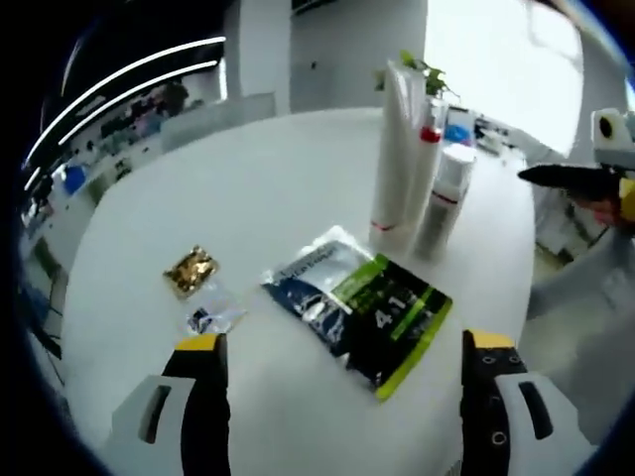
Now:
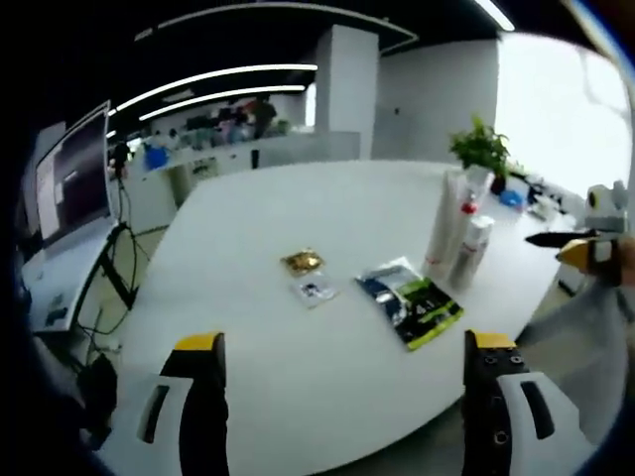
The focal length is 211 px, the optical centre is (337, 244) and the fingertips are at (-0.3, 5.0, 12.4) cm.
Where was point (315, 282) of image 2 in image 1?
[205, 305]
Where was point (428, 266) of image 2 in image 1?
[378, 235]
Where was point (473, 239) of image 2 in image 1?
[452, 184]
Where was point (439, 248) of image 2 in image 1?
[393, 204]
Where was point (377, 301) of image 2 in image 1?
[306, 321]
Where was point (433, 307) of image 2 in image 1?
[403, 309]
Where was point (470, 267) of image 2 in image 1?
[449, 228]
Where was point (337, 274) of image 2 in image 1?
[237, 282]
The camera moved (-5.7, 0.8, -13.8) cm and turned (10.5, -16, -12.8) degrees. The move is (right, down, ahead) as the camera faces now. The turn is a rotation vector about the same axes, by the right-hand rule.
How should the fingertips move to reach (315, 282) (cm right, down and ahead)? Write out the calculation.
Same point in image 1: (205, 305)
Lens distortion: too large to triangulate
Estimated depth ~ 32.8 cm
Right of the camera = (x - centre x) * depth / focal length = (315 - 337) * 32.8 / 211 = -3.4 cm
Down from the camera = (y - centre y) * depth / focal length = (282 - 244) * 32.8 / 211 = 5.9 cm
From the fingertips = (right, down, depth) - fingertips = (-3.4, 5.9, 32.8) - (-0.3, 5.0, 12.4) = (-3.1, 0.9, 20.4) cm
Between the fingers? no
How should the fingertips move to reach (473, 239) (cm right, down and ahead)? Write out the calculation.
Same point in image 1: (452, 184)
Lens distortion: too large to triangulate
Estimated depth ~ 26.3 cm
Right of the camera ~ 20.0 cm
Down from the camera ~ -0.7 cm
From the fingertips = (right, down, depth) - fingertips = (20.0, -0.7, 26.3) - (-0.3, 5.0, 12.4) = (20.3, -5.7, 13.9) cm
Between the fingers? no
